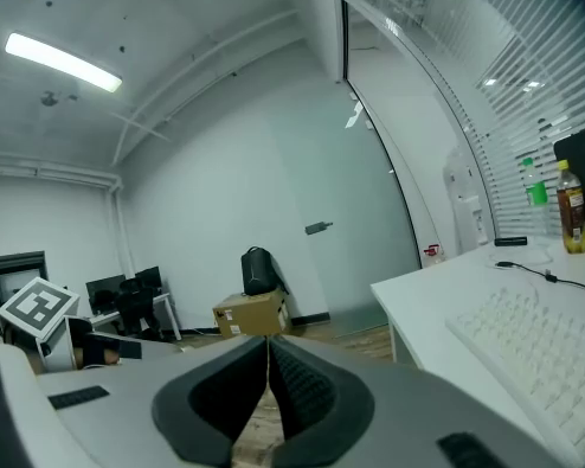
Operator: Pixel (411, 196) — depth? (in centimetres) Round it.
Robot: approximately 170 cm
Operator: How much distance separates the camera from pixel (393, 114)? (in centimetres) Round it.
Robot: approximately 172 cm
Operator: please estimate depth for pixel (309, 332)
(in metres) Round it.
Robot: approximately 1.71 m
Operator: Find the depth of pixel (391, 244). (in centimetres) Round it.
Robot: approximately 148 cm
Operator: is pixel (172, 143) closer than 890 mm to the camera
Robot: no
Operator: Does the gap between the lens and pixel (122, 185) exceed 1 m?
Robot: yes
